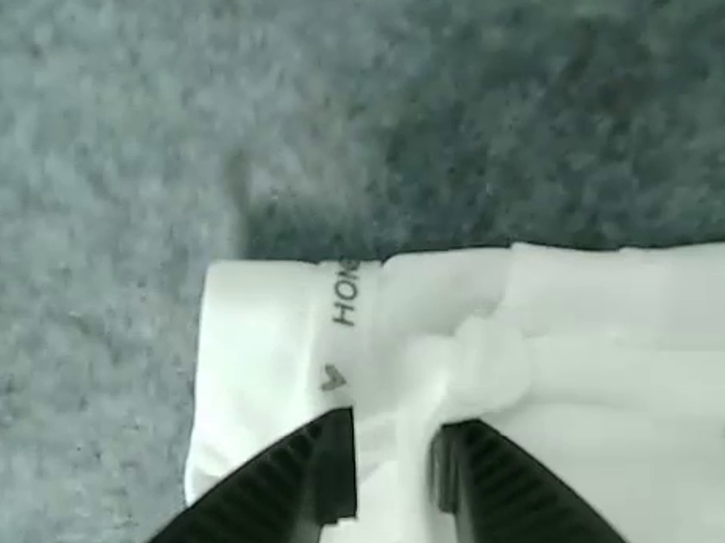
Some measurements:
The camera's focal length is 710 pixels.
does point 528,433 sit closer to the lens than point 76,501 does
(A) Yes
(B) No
(A) Yes
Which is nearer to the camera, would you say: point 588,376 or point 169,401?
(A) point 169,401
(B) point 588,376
(B) point 588,376
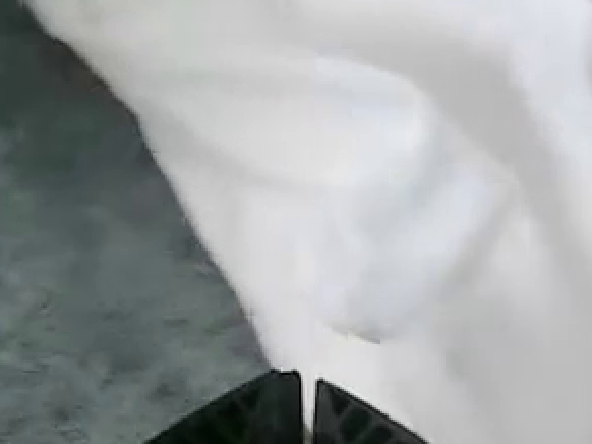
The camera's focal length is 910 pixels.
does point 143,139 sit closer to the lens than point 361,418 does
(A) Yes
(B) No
(B) No
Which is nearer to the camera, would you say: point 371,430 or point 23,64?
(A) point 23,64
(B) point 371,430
(B) point 371,430
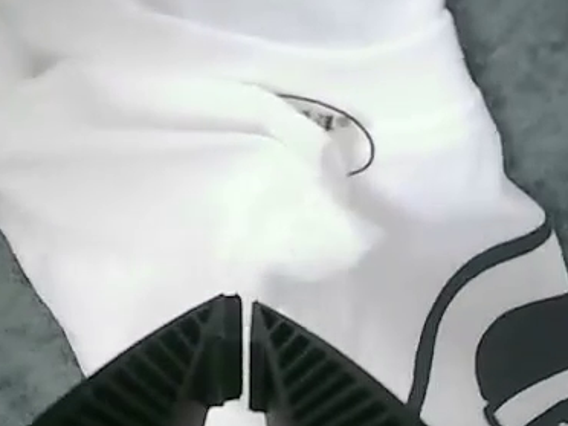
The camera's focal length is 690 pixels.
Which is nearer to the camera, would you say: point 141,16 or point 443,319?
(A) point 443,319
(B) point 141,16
(B) point 141,16
